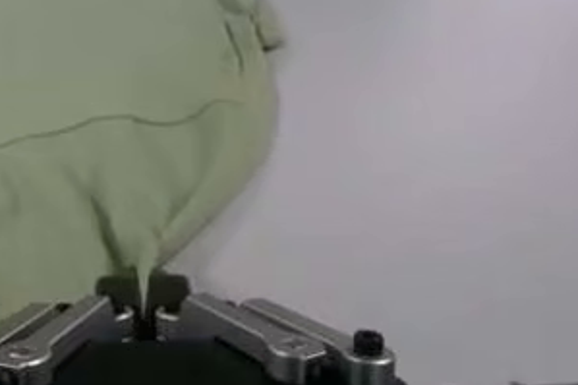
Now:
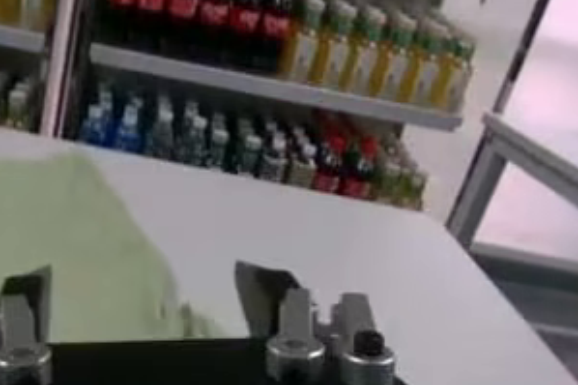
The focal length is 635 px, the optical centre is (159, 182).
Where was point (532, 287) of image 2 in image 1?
hidden
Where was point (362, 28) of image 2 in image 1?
out of view
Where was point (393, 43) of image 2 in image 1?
out of view
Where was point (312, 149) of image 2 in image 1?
out of view
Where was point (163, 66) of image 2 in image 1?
out of view
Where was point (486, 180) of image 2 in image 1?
out of view
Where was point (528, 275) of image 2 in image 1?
hidden
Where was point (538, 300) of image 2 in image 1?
hidden
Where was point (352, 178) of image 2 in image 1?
out of view
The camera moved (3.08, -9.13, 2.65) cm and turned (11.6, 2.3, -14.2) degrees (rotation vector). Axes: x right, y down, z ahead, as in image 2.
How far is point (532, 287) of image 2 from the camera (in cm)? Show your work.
Match in image 1: hidden, so can't triangulate
Estimated depth: about 238.1 cm
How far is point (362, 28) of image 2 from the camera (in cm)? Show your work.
Match in image 1: out of view, so can't triangulate
Estimated depth: about 142.3 cm
